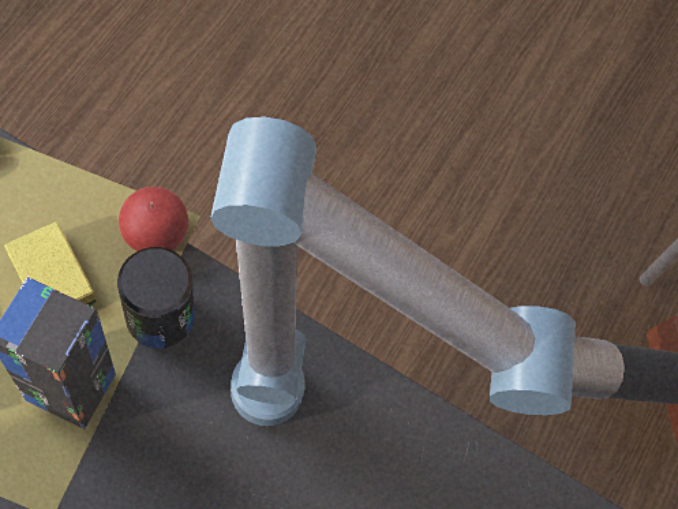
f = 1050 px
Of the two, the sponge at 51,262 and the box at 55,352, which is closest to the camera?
The box
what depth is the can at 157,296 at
1.03 m
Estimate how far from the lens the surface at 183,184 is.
2.17 m
